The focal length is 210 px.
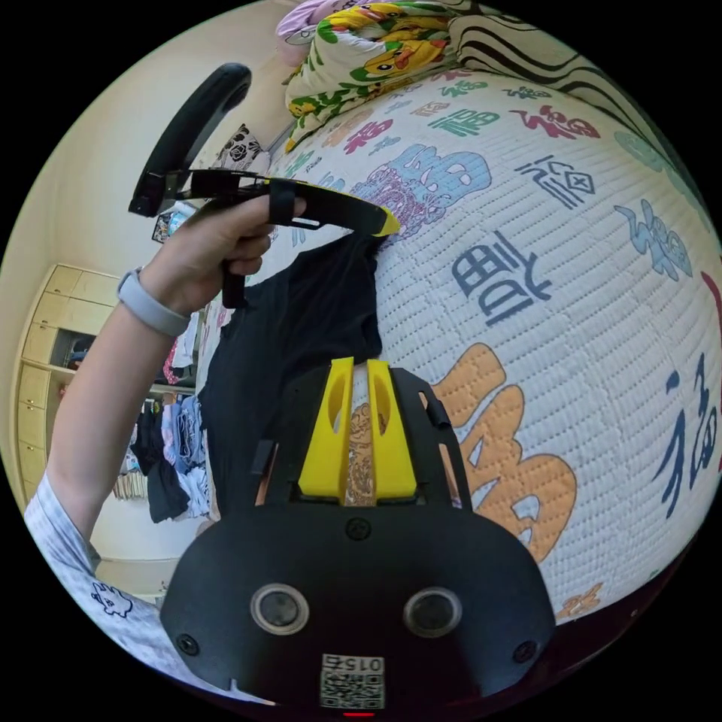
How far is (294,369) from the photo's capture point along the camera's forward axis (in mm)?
256

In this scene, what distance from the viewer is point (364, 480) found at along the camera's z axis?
0.17 meters

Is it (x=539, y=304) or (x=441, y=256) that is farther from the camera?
(x=441, y=256)

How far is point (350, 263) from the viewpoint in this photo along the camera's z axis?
0.21m

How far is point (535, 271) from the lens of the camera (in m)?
0.11

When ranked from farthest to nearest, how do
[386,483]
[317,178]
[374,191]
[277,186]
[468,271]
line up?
[317,178]
[374,191]
[468,271]
[277,186]
[386,483]

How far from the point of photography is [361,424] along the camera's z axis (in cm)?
18.2

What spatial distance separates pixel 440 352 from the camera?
14.9cm

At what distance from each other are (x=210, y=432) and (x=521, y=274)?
0.73 meters

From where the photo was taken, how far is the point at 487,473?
0.375ft

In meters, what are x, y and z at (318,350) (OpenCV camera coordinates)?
(-0.046, -0.017, 0.220)

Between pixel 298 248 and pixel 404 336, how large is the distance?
262 mm

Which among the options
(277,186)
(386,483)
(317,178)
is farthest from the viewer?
(317,178)

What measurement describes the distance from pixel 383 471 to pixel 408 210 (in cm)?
23.4

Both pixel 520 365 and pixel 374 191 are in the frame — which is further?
pixel 374 191

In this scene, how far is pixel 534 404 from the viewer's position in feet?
0.34

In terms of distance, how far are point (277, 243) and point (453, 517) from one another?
491mm

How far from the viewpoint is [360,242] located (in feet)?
0.67

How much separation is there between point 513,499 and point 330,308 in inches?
9.19

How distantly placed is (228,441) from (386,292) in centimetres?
45.7

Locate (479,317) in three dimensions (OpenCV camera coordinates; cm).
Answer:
(8.3, -3.5, 13.4)

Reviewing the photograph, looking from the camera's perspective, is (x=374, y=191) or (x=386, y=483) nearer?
(x=386, y=483)

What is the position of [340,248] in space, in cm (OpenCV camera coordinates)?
(-2.6, -14.0, 22.8)
